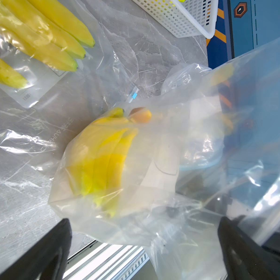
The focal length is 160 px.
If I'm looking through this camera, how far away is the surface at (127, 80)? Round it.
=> about 15 inches
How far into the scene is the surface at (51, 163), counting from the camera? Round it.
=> about 11 inches
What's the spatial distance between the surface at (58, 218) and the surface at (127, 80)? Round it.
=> about 12 inches
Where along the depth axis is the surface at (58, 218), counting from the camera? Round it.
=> about 12 inches
